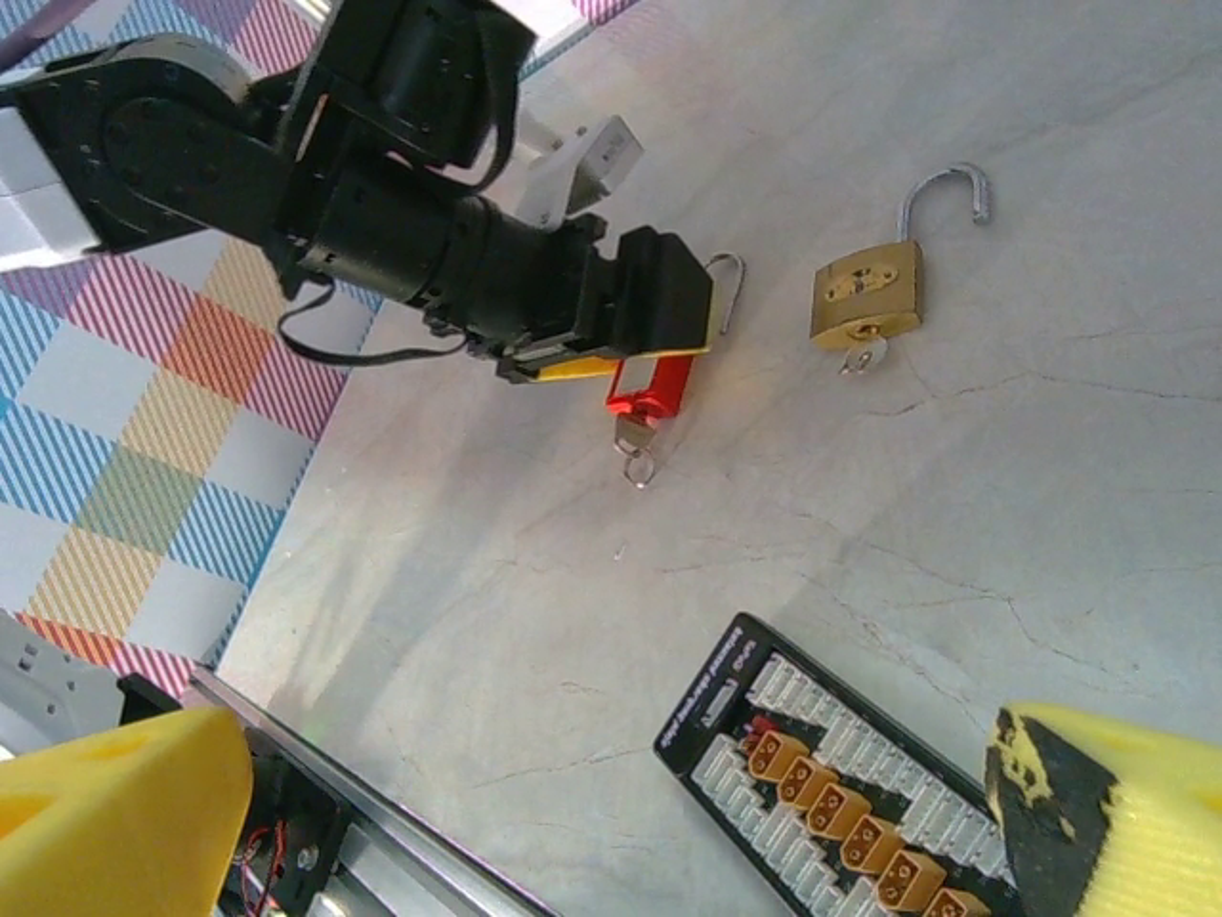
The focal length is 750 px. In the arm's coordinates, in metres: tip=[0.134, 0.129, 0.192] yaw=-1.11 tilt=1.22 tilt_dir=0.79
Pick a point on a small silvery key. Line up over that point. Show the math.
Small silvery key: at (632, 442)
Where the gripper would land: (1065, 891)
Offset right in the image ≈ -0.139 m
Offset up in the image ≈ 0.223 m
Image right, in the arm's axes = (cos(yaw), sin(yaw)) = (cos(-1.11), sin(-1.11)) = (0.445, -0.896)
Image up, in the arm's axes = (-sin(yaw), cos(yaw)) = (0.896, 0.445)
Move = offset right · image right + offset up · image up = -0.139 · (0.445, -0.896) + 0.223 · (0.896, 0.445) = (0.138, 0.224) m
New position = tip + move = (0.134, 0.129) + (0.138, 0.224) = (0.272, 0.353) m
Distance to move = √(0.138² + 0.224²) = 0.263 m
Already lined up (within 0.02 m)? 0.263 ≥ 0.02, so no
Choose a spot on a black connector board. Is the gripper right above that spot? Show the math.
Black connector board: at (841, 784)
Where the gripper would land: (1065, 891)
Offset right in the image ≈ -0.052 m
Offset up in the image ≈ 0.033 m
Image right, in the arm's axes = (cos(yaw), sin(yaw)) = (cos(-1.11), sin(-1.11)) = (0.445, -0.896)
Image up, in the arm's axes = (-sin(yaw), cos(yaw)) = (0.896, 0.445)
Move = offset right · image right + offset up · image up = -0.052 · (0.445, -0.896) + 0.033 · (0.896, 0.445) = (0.006, 0.061) m
New position = tip + move = (0.134, 0.129) + (0.006, 0.061) = (0.140, 0.190) m
Distance to move = √(0.006² + 0.061²) = 0.061 m
Lined up (within 0.02 m)? 0.061 ≥ 0.02, so no
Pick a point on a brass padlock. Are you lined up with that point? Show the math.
Brass padlock: at (869, 297)
Where the gripper would land: (1065, 891)
Offset right in the image ≈ 0.003 m
Offset up in the image ≈ 0.222 m
Image right, in the arm's axes = (cos(yaw), sin(yaw)) = (cos(-1.11), sin(-1.11)) = (0.445, -0.896)
Image up, in the arm's axes = (-sin(yaw), cos(yaw)) = (0.896, 0.445)
Move = offset right · image right + offset up · image up = 0.003 · (0.445, -0.896) + 0.222 · (0.896, 0.445) = (0.200, 0.096) m
New position = tip + move = (0.134, 0.129) + (0.200, 0.096) = (0.334, 0.225) m
Distance to move = √(0.200² + 0.096²) = 0.222 m
Lined up (within 0.02 m)? 0.222 ≥ 0.02, so no
